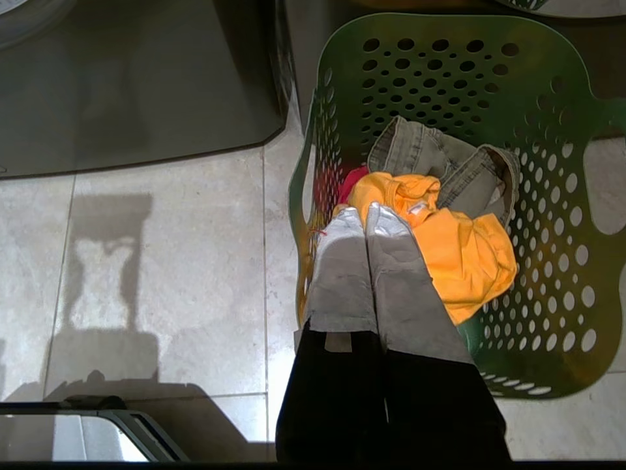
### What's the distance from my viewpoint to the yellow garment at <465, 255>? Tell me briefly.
That's 488 millimeters.

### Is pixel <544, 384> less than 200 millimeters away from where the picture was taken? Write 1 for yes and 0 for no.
0

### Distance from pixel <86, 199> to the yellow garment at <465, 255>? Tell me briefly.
~622 millimeters

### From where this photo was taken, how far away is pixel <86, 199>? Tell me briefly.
Pixel <86, 199> sits about 733 millimeters away.

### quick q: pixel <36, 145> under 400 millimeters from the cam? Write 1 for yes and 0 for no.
0

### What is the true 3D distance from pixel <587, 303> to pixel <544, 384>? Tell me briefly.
Approximately 85 millimeters.

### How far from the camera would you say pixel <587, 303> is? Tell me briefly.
Around 377 millimeters.

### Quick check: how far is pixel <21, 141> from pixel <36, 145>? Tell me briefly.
Roughly 19 millimeters.

